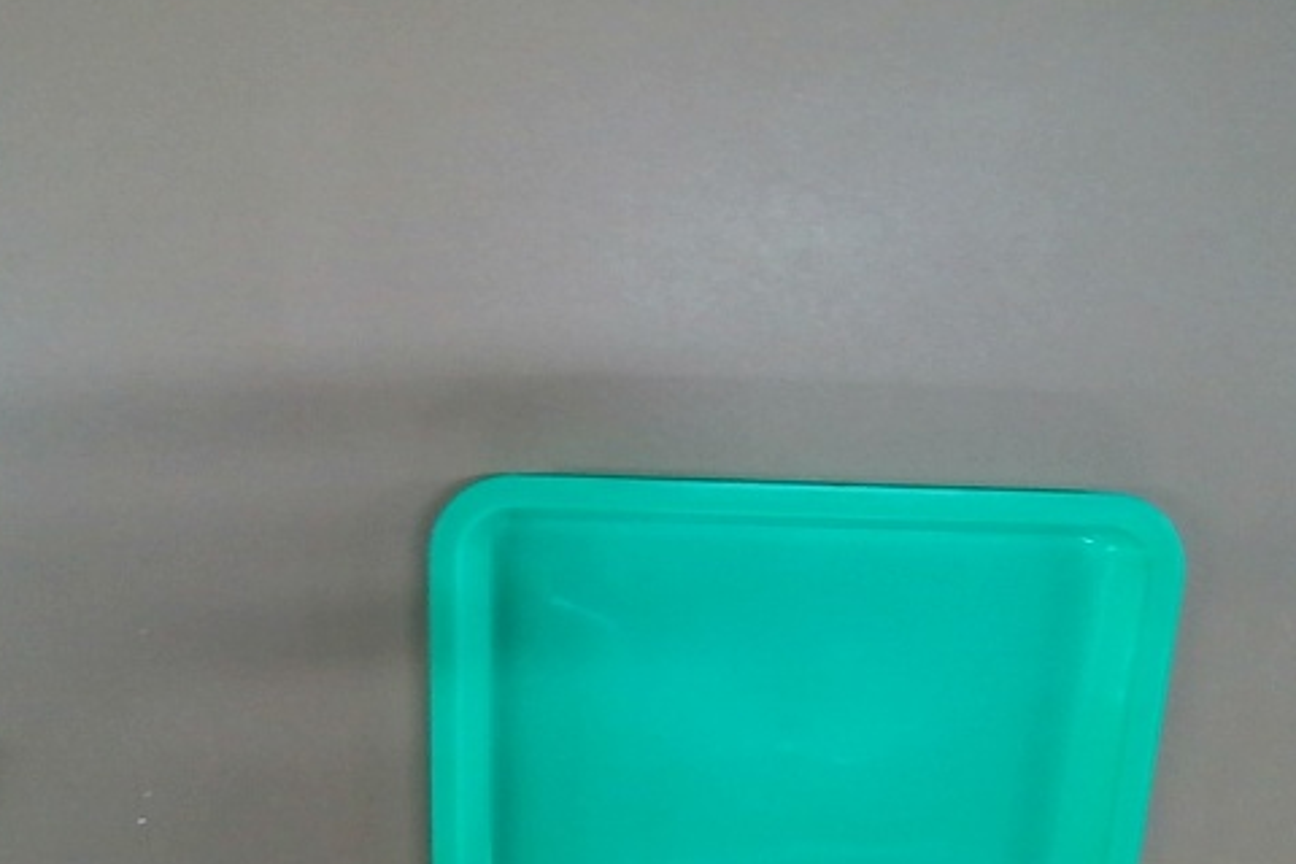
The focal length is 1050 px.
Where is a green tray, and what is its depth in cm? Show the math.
Pixel: (749, 716)
Edge pixels: (433, 740), (1153, 762)
Size in the image = √((1153 − 433)² + (762 − 740)²) = 720 px
Physical size ≈ 33.4 cm
Distance = focal length × physical size / size in the image = 1050 × 33.4 / 720 = 48.7 cm
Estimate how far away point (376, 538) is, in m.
0.479
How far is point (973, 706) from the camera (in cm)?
49.9
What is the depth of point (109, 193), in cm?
44.4
